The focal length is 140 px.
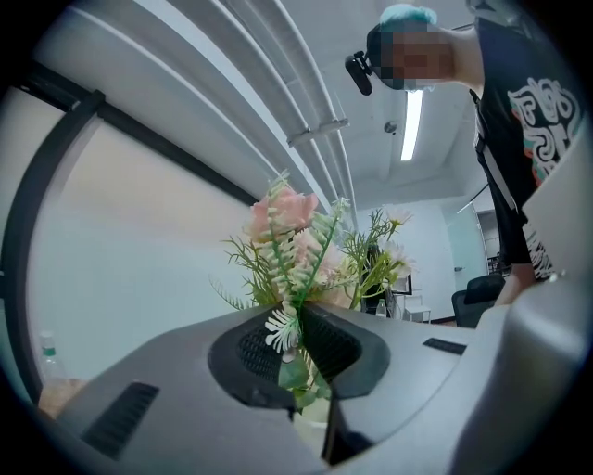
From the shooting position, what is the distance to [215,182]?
35.84 inches

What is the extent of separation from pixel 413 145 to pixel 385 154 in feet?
2.885

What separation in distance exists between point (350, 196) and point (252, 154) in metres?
1.235

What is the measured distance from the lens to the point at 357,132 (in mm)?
2027

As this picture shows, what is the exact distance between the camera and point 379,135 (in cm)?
200.4

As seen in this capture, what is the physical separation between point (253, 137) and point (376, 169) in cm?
310.3

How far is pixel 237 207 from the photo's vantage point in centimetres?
113.2

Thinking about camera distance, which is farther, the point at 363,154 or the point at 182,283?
the point at 363,154

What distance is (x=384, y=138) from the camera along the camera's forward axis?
6.661ft

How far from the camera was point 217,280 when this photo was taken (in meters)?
0.877

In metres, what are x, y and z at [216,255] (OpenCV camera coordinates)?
(-0.561, 0.143, 0.901)

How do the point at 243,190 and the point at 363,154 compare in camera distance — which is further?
the point at 363,154

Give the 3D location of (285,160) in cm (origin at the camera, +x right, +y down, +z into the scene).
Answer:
(-8.8, -63.6, 111.0)

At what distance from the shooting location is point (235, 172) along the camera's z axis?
90.7cm

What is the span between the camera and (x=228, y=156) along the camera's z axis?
761mm

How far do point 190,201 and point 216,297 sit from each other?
663mm

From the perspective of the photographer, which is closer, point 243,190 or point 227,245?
point 227,245
